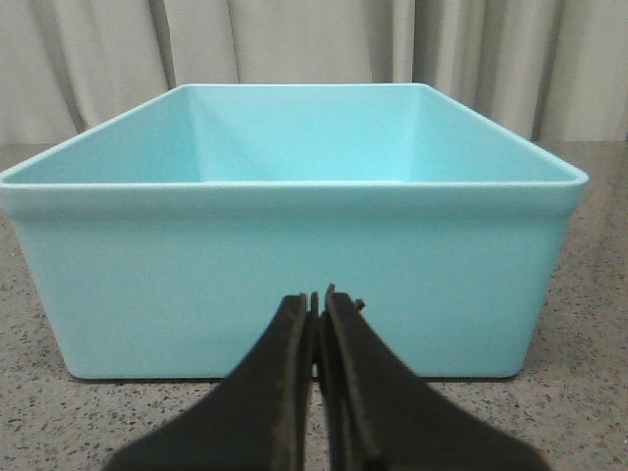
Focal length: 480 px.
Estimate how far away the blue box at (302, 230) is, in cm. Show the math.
Real size ≈ 22.0 cm
Edges: (17, 232), (564, 230)
Size in the image = √((564 - 17)² + (232 - 230)²) = 547 px
Depth = focal length · real size / size in the image = 480 · 22.0 / 547 = 19.3 cm
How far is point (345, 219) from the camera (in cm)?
19.2
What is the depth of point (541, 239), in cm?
19.5
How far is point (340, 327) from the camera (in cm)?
10.0
